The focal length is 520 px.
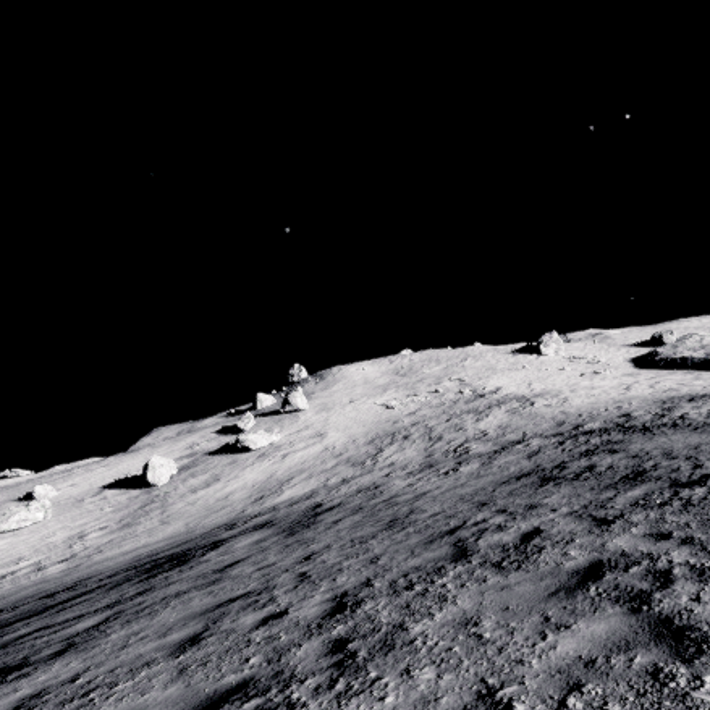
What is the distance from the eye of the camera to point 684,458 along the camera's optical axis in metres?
11.0

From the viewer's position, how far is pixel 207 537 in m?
20.0

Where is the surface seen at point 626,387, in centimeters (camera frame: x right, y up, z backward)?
(1878, -244, -3667)

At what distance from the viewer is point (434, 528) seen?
411 inches

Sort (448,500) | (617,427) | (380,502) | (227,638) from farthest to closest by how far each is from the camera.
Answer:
1. (617,427)
2. (380,502)
3. (448,500)
4. (227,638)

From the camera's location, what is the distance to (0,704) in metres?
6.23

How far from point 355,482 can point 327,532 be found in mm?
11173

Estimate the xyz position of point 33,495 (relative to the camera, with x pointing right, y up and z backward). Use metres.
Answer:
(-24.82, -10.99, -38.42)

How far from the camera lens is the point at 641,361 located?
59.8 meters

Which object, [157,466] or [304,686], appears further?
[157,466]

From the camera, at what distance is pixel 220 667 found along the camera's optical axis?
5628 mm

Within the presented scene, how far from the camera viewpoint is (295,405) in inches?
2038

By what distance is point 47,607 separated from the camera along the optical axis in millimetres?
13359

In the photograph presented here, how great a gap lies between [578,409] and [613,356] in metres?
39.6

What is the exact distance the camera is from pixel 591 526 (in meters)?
7.65

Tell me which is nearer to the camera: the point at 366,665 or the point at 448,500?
the point at 366,665

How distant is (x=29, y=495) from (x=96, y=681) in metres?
42.2

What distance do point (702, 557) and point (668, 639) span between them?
191 cm

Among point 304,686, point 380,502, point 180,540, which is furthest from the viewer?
point 180,540

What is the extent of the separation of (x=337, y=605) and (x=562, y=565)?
9.63ft

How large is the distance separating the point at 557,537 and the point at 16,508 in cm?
3507

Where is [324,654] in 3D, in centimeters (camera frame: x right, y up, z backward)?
(-33, -315, -526)

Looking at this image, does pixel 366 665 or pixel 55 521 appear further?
pixel 55 521
